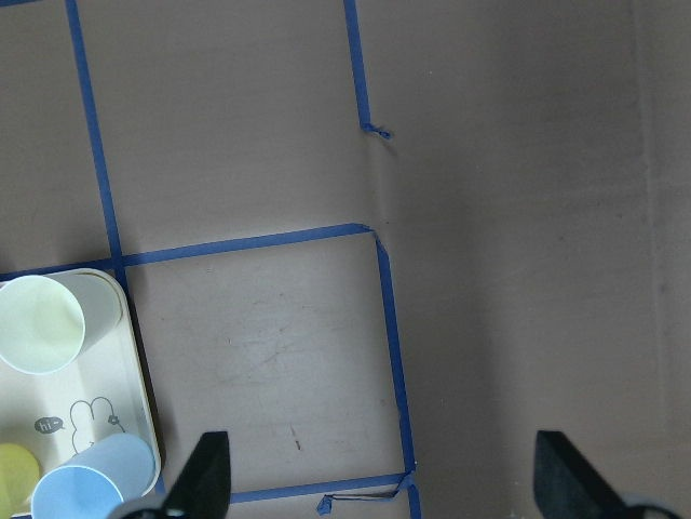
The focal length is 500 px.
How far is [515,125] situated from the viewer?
0.436 m

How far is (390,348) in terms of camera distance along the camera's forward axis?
0.460 metres

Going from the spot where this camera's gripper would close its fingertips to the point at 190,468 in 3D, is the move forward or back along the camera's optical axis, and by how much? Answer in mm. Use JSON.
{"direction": "back", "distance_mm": 39}

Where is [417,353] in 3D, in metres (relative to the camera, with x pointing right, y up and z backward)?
(0.064, -0.084, -0.460)

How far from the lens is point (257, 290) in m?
0.458

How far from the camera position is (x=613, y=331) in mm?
454

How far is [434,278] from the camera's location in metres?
0.452

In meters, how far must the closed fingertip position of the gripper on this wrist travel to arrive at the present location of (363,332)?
0.299

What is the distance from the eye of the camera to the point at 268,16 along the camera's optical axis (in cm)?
43.2

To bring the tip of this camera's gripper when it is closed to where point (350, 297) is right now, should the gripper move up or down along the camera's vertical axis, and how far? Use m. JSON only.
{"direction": "up", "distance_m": 0.024}

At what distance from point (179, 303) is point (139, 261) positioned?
0.053m

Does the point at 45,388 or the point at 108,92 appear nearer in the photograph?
the point at 108,92

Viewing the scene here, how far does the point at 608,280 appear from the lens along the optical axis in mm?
449

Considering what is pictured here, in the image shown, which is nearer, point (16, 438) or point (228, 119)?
point (228, 119)

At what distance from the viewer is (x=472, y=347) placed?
458 mm

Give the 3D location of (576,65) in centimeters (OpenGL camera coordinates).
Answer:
(19.6, 16.9, -43.0)

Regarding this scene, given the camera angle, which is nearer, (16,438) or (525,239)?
(525,239)

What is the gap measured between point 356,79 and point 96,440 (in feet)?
1.359

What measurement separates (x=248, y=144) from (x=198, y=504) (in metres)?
0.371

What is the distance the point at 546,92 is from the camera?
43.3 centimetres

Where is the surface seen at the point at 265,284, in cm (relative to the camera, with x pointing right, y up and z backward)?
(-7.6, -2.1, -45.7)

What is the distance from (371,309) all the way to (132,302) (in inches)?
8.73

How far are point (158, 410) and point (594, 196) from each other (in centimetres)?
44.5

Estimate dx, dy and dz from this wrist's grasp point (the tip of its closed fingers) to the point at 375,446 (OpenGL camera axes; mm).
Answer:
(13, -116, -310)

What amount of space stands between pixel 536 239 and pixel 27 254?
18.28 inches
